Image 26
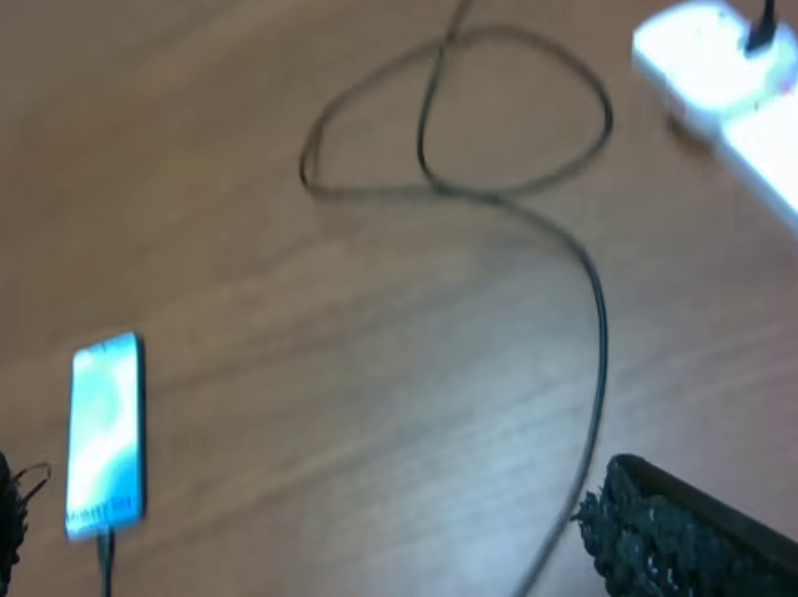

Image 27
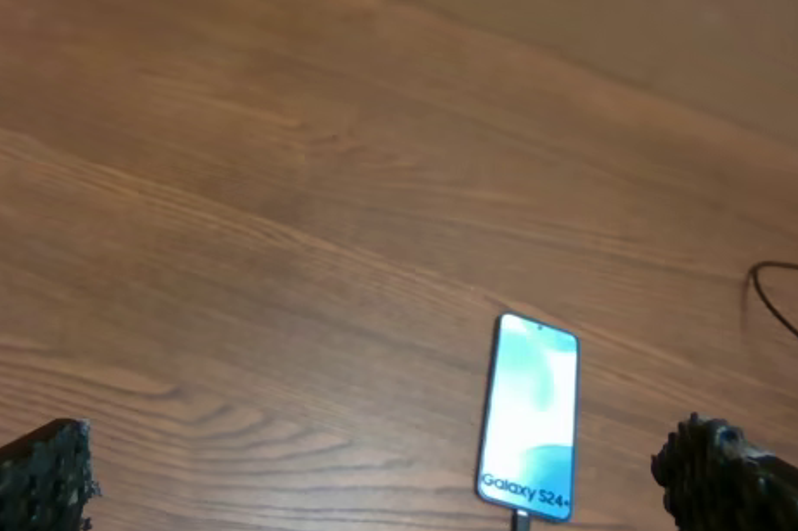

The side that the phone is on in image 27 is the right.
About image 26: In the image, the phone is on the left.
